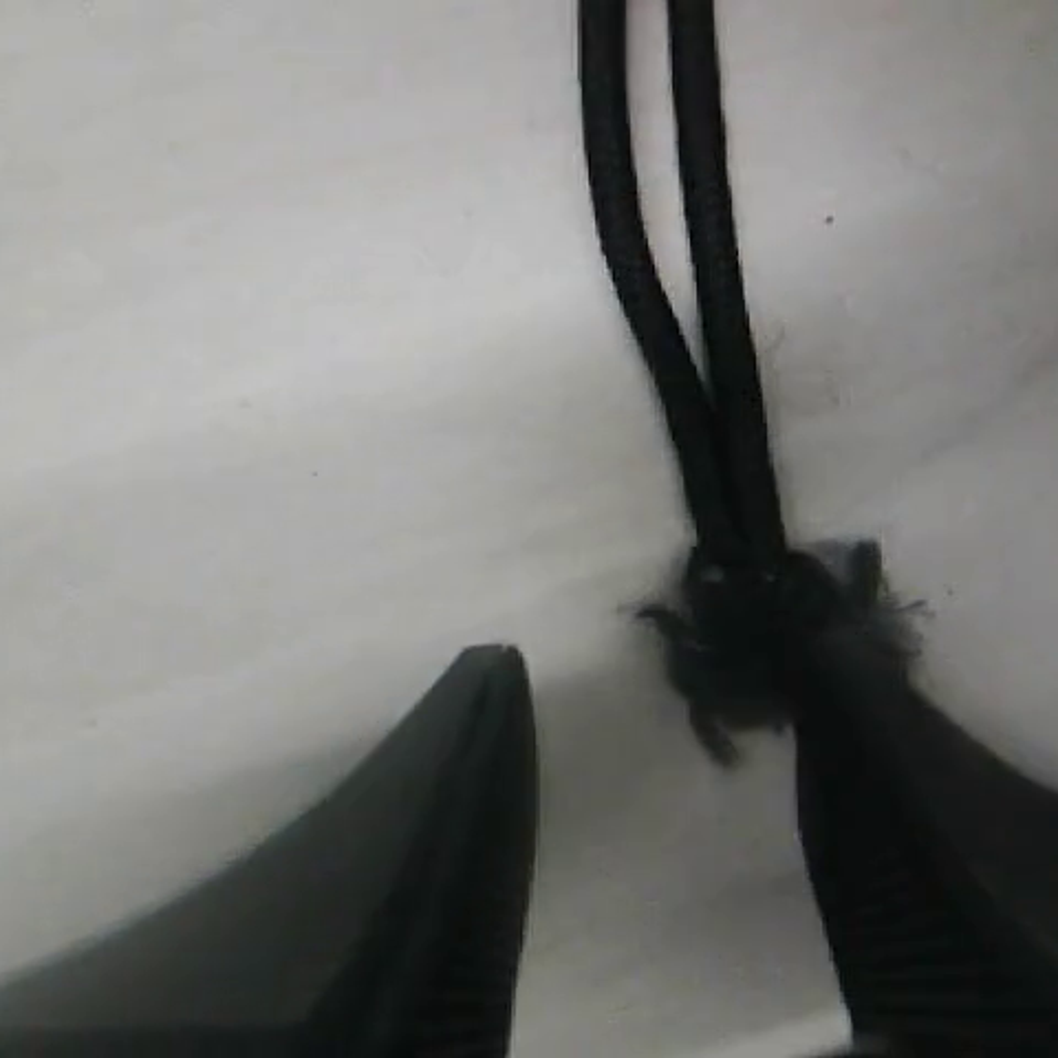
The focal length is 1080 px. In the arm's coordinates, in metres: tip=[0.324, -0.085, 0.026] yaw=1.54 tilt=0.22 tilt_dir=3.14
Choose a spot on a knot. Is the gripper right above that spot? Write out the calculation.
Knot: at (748, 629)
Going straight down, the gripper lands at: (669, 641)
Offset right in the picture ≈ 0.012 m
Offset up in the picture ≈ 0.002 m
Picture right, in the arm's axes = (cos(yaw), sin(yaw)) = (cos(1.54), sin(1.54)) = (0.031, 1.000)
Picture up, in the arm's axes = (-sin(yaw), cos(yaw)) = (-1.000, 0.031)
Move = offset right * picture right + offset up * picture up = 0.012 * (0.031, 1.000) + 0.002 * (-1.000, 0.031) = (-0.002, 0.012) m
New position = tip + move = (0.324, -0.085) + (-0.002, 0.012) = (0.322, -0.073) m
Length of the move = sqrt((-0.002)^2 + 0.012^2) = 0.012 m
Lined up (within 0.02 m)? 0.012 < 0.02, so yes
